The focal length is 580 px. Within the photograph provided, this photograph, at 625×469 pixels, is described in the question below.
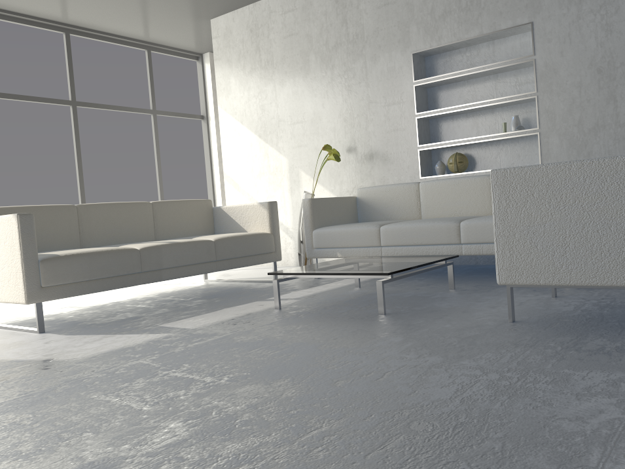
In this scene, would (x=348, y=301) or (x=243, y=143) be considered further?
(x=243, y=143)

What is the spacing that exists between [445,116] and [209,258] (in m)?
2.22

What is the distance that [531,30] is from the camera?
4164 mm

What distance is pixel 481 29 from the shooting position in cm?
419

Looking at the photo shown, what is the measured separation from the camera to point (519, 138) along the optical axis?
429 cm

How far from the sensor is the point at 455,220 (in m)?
3.58

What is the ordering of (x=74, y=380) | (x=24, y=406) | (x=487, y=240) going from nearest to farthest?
1. (x=24, y=406)
2. (x=74, y=380)
3. (x=487, y=240)

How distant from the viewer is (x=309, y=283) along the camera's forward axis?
4.02 meters

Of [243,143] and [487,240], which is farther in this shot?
[243,143]

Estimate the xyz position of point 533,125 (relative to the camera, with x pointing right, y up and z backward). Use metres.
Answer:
(1.61, 0.80, -4.22)

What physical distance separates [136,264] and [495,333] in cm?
204

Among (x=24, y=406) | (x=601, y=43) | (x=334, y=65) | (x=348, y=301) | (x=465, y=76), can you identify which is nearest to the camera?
(x=24, y=406)

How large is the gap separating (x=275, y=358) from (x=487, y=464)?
102 cm

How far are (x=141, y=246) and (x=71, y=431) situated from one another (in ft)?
6.62

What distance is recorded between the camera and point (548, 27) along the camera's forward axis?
12.8 feet

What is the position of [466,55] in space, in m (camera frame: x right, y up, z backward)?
(1.20, 1.39, -4.49)

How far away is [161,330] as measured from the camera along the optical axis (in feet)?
8.77

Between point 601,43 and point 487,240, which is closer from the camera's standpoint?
point 487,240

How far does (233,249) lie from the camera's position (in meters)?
3.87

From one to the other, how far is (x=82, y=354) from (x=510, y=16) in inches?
138

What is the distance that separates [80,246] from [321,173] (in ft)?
7.31

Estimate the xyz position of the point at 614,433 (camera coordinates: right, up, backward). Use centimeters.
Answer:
(60, -40, -114)

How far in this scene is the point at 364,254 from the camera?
156 inches
